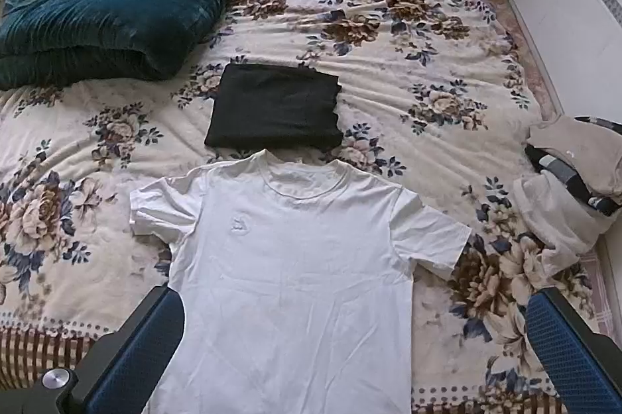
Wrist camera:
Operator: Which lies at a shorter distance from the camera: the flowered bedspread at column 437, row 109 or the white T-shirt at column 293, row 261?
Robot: The white T-shirt is closer.
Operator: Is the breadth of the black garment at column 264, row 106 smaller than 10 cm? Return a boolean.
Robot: false
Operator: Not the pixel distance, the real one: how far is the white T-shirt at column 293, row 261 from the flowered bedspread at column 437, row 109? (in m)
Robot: Roughly 0.511 m in a straight line.
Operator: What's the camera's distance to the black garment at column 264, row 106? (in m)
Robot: Looks like 0.917 m.
